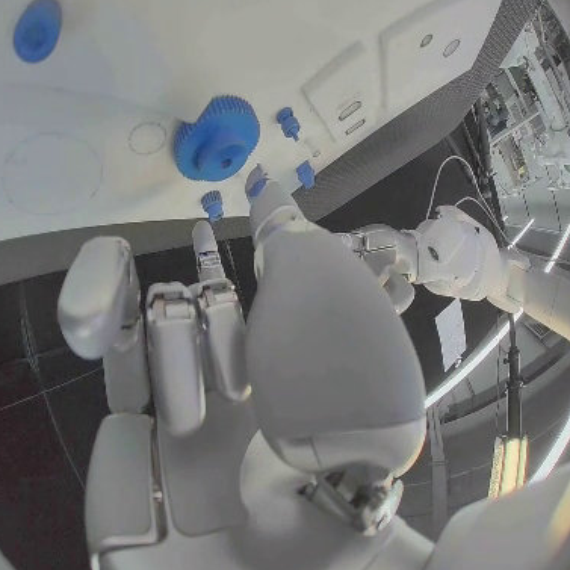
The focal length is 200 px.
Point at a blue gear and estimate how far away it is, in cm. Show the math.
Location: (216, 139)
Edge pixels: (180, 169), (254, 112)
Size in pixels = √((254 − 180)² + (169 − 112)²) = 93 px
Real size ≈ 5.8 cm
Depth = focal length × real size / size in pixels = 200 × 5.8 / 93 = 12.5 cm
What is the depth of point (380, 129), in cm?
24.7
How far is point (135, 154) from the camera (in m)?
0.111
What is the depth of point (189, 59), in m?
0.071
